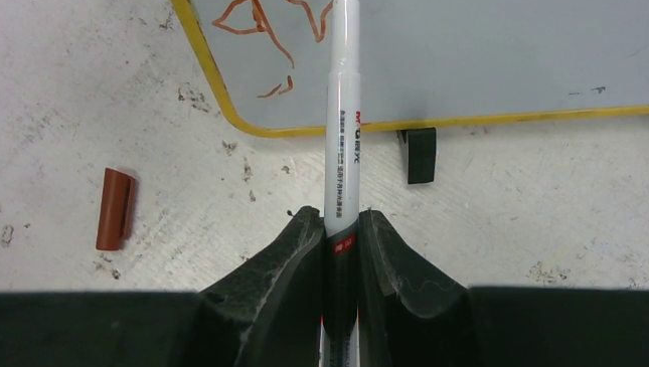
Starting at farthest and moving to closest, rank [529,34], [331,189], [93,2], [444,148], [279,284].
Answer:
[93,2]
[444,148]
[529,34]
[331,189]
[279,284]

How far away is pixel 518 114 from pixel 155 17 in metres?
0.205

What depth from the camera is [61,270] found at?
0.781ft

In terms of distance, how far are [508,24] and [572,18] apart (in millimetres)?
24

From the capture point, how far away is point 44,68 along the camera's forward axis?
0.253m

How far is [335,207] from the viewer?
0.413 ft

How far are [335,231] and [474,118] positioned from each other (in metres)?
0.115

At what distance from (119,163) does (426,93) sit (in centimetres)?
16.7

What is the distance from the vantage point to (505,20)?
0.519ft

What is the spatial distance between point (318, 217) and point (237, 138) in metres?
0.121

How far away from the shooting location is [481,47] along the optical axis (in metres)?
0.169

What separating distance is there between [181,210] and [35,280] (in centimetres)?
8.5

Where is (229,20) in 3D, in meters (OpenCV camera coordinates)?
(-0.034, -0.058, 0.155)

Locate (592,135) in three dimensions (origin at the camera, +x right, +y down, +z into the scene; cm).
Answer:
(14.0, -2.5, 21.9)

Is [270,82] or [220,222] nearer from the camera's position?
[270,82]

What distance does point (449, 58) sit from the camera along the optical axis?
17.4 cm

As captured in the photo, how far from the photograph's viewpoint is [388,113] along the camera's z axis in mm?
203

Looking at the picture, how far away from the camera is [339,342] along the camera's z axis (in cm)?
12.7

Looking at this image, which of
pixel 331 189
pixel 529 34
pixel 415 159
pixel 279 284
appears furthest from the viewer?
pixel 415 159

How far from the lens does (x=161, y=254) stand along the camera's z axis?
234 mm

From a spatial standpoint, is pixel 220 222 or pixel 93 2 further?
pixel 93 2

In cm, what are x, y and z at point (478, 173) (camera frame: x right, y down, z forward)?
(8.0, -0.5, 22.2)

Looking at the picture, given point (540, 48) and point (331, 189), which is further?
point (540, 48)
